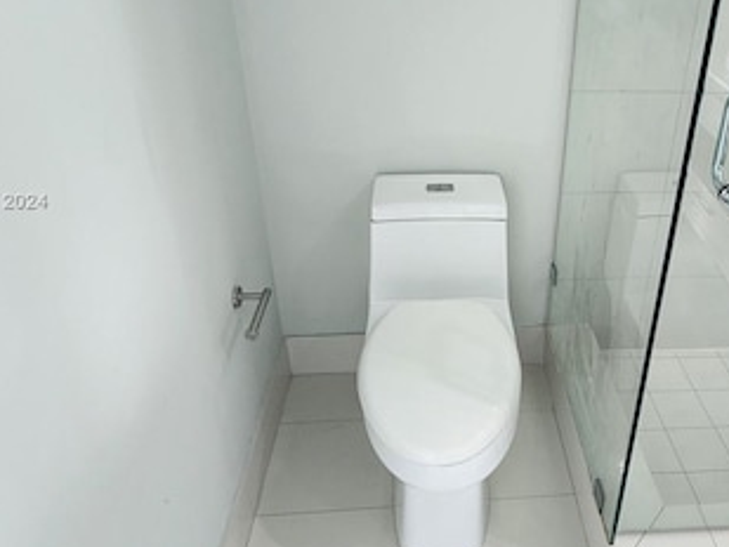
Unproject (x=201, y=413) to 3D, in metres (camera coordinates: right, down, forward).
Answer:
(-0.32, 0.28, 1.48)

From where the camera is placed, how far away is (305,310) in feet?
7.07

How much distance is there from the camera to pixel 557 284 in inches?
77.8

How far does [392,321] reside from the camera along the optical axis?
5.46 feet

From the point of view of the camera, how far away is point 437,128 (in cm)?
175

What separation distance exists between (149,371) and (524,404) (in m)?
1.25

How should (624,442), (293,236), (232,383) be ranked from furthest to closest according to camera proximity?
(293,236)
(232,383)
(624,442)

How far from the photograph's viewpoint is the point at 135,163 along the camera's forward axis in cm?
115

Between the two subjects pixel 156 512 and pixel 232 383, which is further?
pixel 232 383

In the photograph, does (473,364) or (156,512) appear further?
(473,364)

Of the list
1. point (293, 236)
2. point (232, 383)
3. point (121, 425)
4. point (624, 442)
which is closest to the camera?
point (121, 425)

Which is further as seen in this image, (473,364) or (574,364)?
(574,364)

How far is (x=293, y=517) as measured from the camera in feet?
6.03

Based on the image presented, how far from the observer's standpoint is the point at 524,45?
160cm

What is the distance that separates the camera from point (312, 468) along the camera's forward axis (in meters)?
1.97

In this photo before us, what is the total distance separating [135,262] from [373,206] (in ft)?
2.36

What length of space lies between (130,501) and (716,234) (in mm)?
1227

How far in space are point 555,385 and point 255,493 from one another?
94 centimetres

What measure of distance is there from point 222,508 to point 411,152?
3.25 ft

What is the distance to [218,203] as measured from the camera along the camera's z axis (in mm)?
1553

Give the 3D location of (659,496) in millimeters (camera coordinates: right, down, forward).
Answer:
(674, 505, 1407)

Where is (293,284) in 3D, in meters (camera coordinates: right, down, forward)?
(-0.20, 0.02, 2.10)

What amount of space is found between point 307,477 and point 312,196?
790 millimetres
